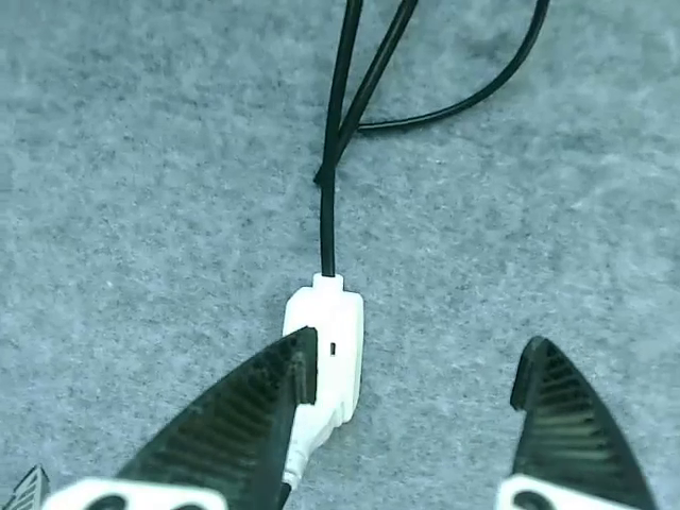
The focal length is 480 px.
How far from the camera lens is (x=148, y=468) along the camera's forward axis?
81mm

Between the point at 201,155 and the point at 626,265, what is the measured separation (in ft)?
0.55

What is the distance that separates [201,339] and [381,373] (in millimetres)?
81

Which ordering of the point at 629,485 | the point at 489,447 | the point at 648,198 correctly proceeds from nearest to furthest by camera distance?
the point at 629,485 → the point at 648,198 → the point at 489,447

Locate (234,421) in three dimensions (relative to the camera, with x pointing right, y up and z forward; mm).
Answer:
(-23, -32, 93)

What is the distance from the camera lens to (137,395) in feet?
0.74

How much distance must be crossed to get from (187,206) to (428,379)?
12.3 cm

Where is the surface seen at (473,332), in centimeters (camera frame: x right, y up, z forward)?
(4.7, -3.0, 18.9)

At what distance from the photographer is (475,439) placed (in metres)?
0.20

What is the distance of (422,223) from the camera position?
18.4cm

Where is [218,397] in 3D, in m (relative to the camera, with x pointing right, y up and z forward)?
(-0.028, -0.029, 0.099)

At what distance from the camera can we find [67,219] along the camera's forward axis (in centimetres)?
21.4

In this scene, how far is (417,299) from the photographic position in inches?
7.52

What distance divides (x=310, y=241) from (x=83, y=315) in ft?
0.38

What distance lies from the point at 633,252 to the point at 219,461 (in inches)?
6.17

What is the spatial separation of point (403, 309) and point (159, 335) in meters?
0.11

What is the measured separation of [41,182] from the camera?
0.21 m

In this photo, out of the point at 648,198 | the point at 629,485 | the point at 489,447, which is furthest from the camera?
the point at 489,447

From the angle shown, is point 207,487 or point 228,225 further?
point 228,225

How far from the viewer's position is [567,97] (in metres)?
0.17

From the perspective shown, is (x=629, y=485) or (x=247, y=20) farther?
(x=247, y=20)

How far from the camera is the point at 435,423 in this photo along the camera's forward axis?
7.89 inches

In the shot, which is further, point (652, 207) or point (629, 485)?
point (652, 207)
